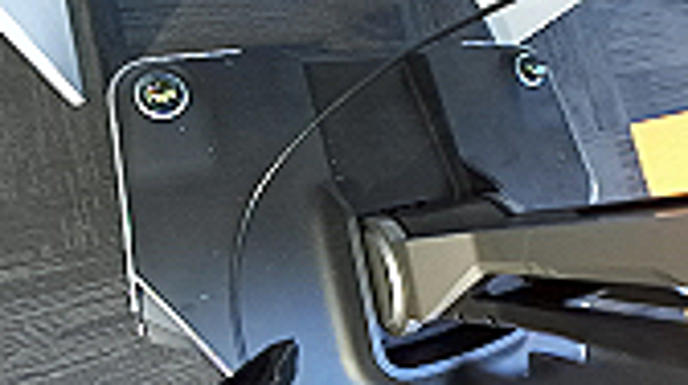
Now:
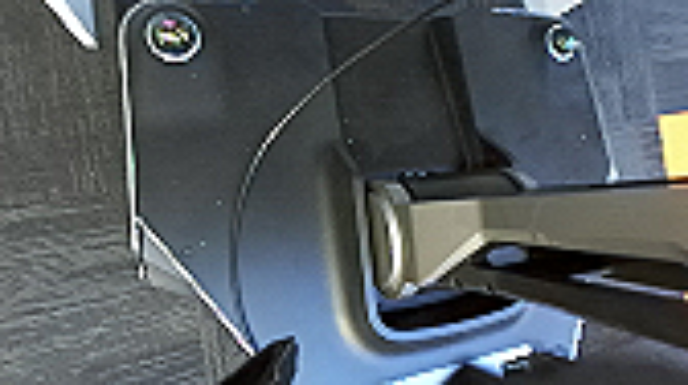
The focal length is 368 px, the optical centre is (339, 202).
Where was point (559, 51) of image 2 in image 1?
[528, 77]
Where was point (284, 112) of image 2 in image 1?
[274, 158]
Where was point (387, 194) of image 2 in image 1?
[382, 232]
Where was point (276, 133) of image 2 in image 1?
[268, 179]
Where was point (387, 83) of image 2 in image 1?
[370, 121]
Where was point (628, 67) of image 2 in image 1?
[595, 81]
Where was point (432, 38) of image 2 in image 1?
[407, 75]
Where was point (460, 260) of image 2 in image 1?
[461, 293]
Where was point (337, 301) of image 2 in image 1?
[342, 342]
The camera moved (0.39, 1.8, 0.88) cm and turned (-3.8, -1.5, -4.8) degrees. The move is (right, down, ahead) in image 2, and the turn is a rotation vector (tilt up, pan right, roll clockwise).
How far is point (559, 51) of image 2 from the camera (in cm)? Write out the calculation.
In image 1: (528, 77)
Lens distortion: small
Corrected for the turn = (528, 77) rotated by (3.8, 1.5, 4.8) degrees = (556, 65)
Disparity in y = 65 - 51 = 14 px
Pixels from centre = 65 - 202 = -137 px
Depth = (focal length · move down - pixels from centre · move ahead) / disparity = (368 · 1.8 - (-137) · 0.88) / 14 = (662.4 - (-120.56)) / 14 = 782.96 / 14 = 55.9 cm
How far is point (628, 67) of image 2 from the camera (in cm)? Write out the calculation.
In image 1: (595, 81)
Lens distortion: small
Corrected for the turn = (595, 81) rotated by (3.8, 1.5, 4.8) degrees = (626, 74)
Disparity in y = 74 - 67 = 7 px, too small to triangulate
Depth ≈ 97.4 cm
